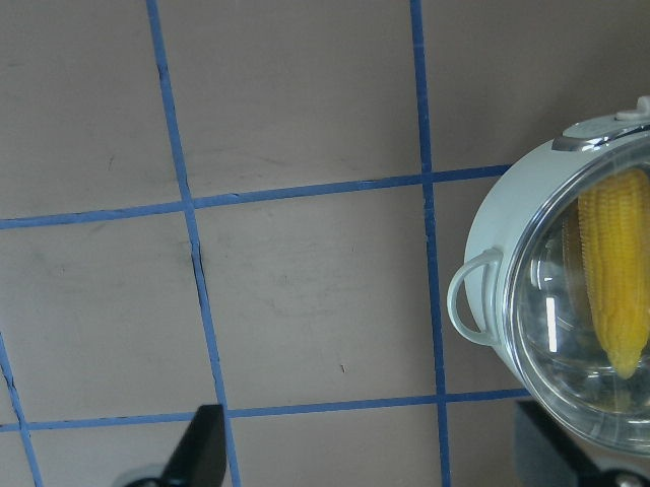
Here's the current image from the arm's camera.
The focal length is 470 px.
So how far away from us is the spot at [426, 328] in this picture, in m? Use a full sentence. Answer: The distance from the camera to the spot at [426, 328] is 0.491 m.
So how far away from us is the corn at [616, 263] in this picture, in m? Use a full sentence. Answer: The distance from the camera to the corn at [616, 263] is 0.372 m.
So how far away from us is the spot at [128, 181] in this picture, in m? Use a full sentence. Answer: The distance from the camera to the spot at [128, 181] is 0.474 m.
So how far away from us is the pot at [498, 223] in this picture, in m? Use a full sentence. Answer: The distance from the camera to the pot at [498, 223] is 0.374 m.
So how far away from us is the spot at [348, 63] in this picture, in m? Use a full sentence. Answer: The distance from the camera to the spot at [348, 63] is 0.437 m.
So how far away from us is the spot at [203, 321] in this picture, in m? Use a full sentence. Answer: The distance from the camera to the spot at [203, 321] is 0.503 m.
